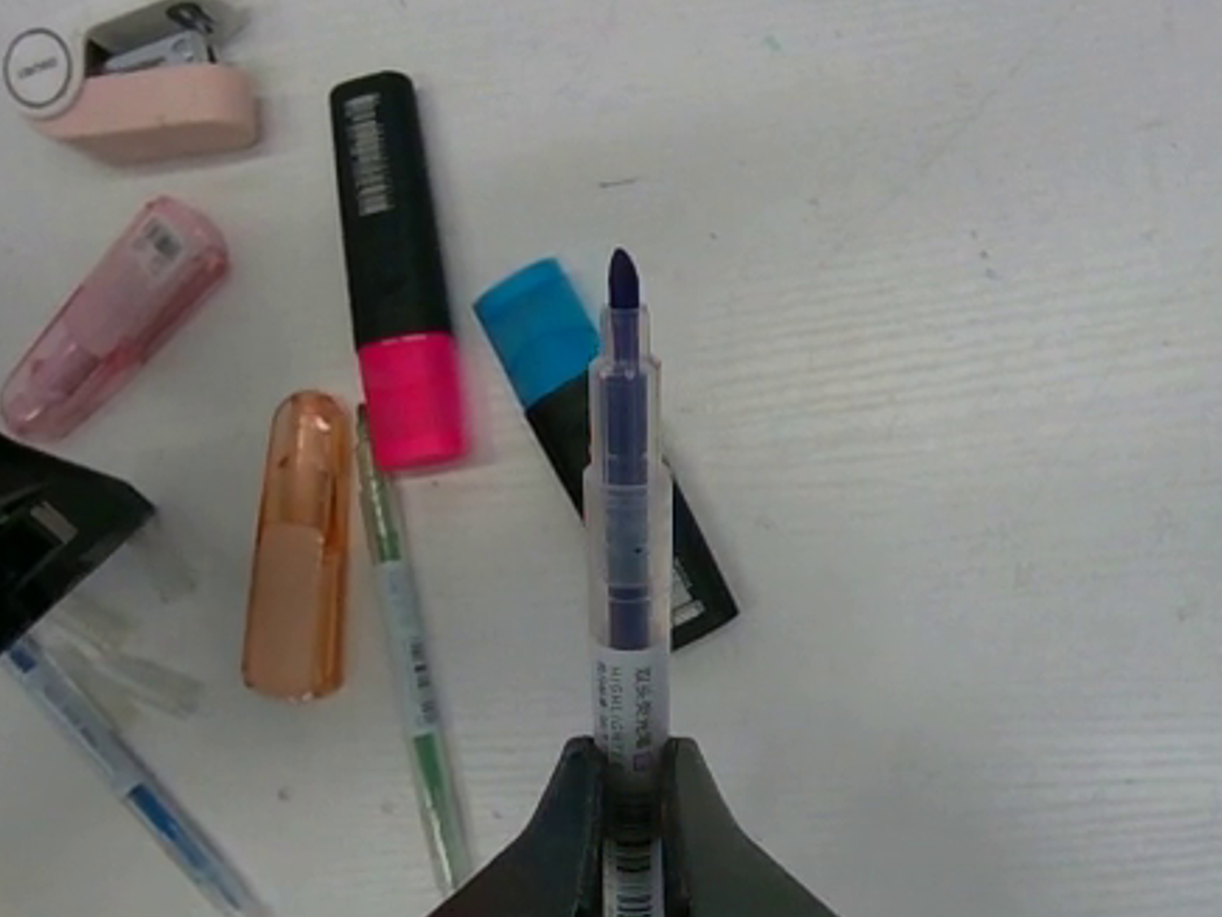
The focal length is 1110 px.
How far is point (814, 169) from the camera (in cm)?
28.2
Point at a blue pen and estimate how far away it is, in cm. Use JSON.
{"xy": [127, 764], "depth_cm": 32.6}
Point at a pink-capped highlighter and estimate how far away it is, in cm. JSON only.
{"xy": [399, 270], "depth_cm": 29.0}
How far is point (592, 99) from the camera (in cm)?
29.3
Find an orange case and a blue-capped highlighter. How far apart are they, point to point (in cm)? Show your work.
Orange case: pixel (295, 539), depth ≈ 30.1 cm
Blue-capped highlighter: pixel (539, 323), depth ≈ 28.3 cm
Gap in the image plane ≈ 8.7 cm
Depth gap = 30.1 - 28.3 = 1.8 cm
Total distance = sqrt(gap in the image plane^2 + depth gap^2) = sqrt(8.7^2 + 1.8^2) = 8.9 cm
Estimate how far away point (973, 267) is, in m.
0.275
